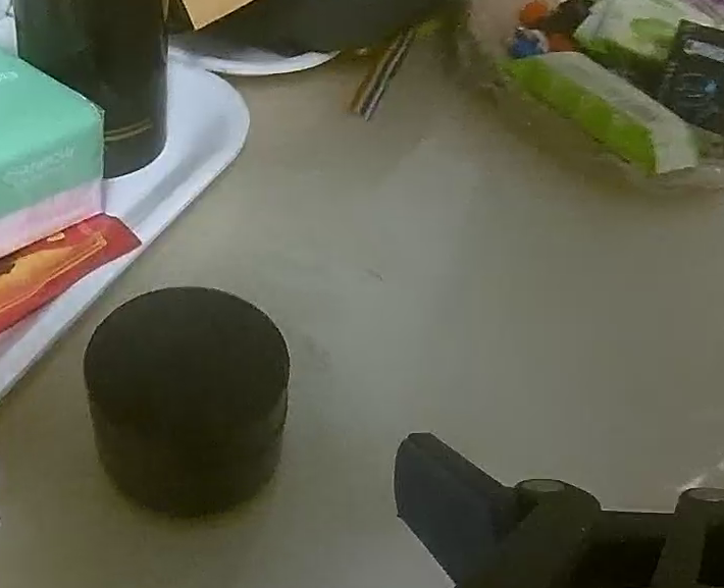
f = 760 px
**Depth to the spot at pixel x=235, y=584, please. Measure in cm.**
20.2cm

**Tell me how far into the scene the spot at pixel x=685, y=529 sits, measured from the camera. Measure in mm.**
88mm

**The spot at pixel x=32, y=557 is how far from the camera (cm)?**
19.3cm

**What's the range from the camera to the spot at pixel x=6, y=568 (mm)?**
189mm

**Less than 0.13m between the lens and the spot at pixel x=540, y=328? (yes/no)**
No

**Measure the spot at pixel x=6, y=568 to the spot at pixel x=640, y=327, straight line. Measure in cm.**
25.2cm

